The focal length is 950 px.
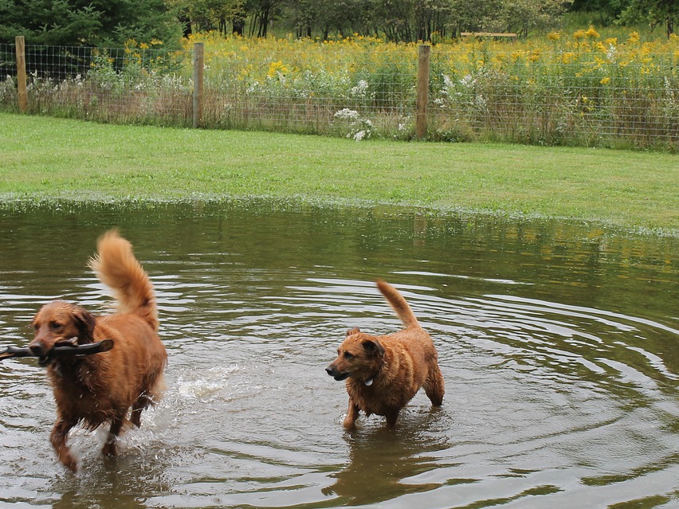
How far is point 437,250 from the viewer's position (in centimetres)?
1084

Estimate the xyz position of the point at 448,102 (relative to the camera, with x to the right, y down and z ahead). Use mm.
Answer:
(2435, -3409, 21424)

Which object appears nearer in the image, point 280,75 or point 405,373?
point 405,373

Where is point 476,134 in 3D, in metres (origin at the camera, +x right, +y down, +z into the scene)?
(3.02, -2.64, 21.01)

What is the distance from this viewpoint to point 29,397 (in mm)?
6146

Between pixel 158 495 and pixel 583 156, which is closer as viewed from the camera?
pixel 158 495

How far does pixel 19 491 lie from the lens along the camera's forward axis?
4.66 m

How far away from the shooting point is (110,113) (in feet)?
76.8

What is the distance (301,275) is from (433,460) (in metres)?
4.52

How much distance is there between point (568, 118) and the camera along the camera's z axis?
20.1 m

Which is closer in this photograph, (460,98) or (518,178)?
(518,178)

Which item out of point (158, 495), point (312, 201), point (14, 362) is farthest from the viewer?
point (312, 201)

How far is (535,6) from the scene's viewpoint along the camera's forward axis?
39358 mm

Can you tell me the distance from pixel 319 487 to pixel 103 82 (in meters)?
21.0

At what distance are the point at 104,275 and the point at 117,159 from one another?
1181 cm

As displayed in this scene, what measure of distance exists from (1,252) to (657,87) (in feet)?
46.0

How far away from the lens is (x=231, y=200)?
46.6 feet

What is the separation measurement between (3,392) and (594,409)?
3.81 m

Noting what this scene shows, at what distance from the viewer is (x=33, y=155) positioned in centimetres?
1747

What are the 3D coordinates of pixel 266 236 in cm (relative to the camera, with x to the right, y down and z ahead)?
(-87, -21, 1136)

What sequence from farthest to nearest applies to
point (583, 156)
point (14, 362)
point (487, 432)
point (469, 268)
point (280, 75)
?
point (280, 75)
point (583, 156)
point (469, 268)
point (14, 362)
point (487, 432)

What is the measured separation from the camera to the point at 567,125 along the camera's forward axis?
20.2 metres

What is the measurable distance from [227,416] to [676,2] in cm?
3678
